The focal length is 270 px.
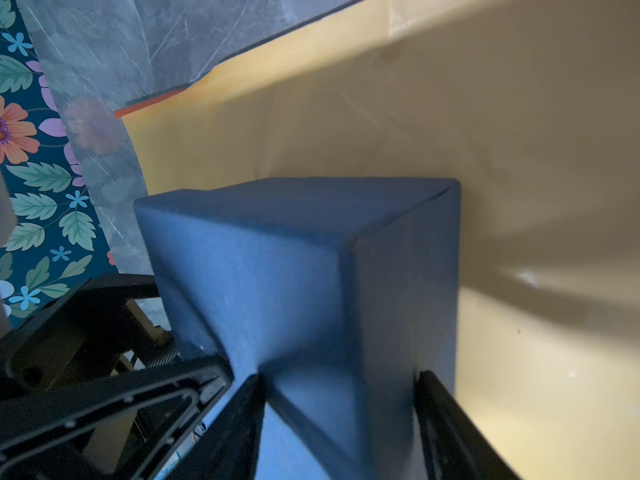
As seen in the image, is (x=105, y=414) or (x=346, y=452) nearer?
(x=346, y=452)

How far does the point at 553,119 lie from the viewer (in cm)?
7.9

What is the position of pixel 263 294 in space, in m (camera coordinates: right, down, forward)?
(-0.015, 0.014, 0.077)

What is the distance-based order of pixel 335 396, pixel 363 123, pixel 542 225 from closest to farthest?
pixel 335 396
pixel 542 225
pixel 363 123

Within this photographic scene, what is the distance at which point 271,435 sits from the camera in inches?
3.84

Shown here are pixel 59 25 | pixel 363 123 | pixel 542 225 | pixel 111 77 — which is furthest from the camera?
pixel 59 25

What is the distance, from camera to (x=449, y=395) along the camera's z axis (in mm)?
74

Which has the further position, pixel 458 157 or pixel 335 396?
pixel 458 157

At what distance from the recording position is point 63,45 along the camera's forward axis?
0.355m

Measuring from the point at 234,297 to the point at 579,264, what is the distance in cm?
11.6

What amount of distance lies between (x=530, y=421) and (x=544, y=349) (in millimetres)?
37

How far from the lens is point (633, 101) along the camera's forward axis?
67mm

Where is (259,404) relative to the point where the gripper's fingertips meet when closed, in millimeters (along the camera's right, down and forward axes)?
(-25, 2, -7)

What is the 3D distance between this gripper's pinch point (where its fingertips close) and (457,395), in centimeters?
7.9

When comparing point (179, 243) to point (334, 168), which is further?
point (334, 168)

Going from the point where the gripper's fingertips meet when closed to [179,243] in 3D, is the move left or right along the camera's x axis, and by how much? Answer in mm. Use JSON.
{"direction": "left", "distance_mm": 59}

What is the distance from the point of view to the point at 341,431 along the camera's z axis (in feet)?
0.228

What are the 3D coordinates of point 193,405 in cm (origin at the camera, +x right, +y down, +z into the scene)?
(-5.1, 6.3, 11.6)

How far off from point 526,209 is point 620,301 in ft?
0.131

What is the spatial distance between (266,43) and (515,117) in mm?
126

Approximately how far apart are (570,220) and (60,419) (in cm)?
17.7

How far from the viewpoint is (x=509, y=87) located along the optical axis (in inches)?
3.30

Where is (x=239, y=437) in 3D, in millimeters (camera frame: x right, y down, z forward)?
(-21, 48, 73)

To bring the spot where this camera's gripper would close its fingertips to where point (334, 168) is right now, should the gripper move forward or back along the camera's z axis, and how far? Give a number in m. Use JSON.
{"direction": "forward", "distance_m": 0.044}

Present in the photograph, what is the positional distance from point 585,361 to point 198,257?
0.478 ft

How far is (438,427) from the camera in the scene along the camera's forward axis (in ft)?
0.235

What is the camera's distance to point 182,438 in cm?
11.8
